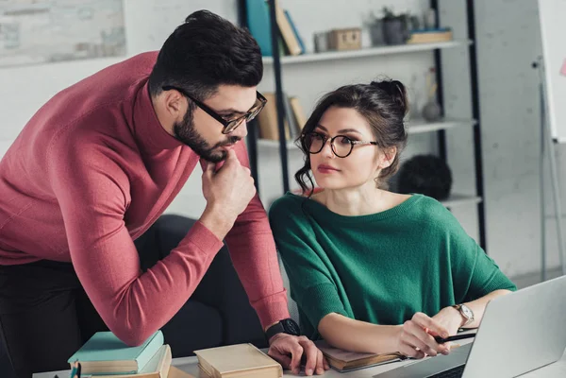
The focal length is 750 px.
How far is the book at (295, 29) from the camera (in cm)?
369.3
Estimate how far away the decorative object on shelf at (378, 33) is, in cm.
402.3
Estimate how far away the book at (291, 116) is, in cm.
368.0
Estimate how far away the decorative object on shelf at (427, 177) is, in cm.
390.0
